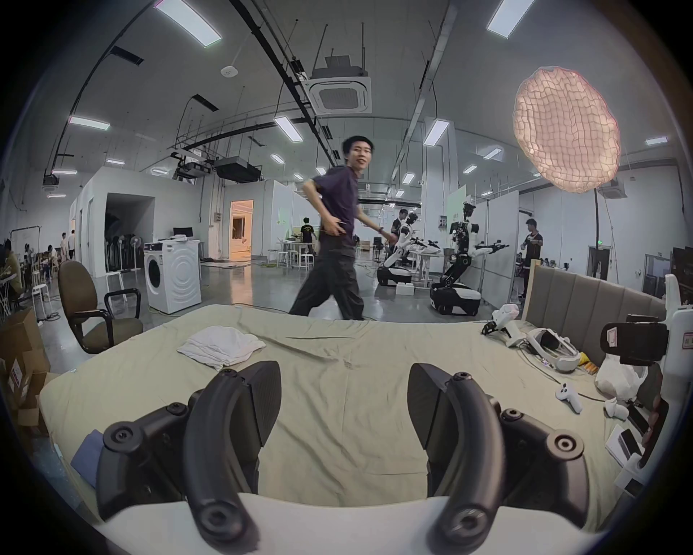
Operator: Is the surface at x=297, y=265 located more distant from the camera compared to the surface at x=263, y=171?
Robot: no
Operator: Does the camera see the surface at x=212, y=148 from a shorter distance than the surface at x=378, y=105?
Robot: no
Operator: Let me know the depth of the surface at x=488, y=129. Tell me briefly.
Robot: 410 cm or so.
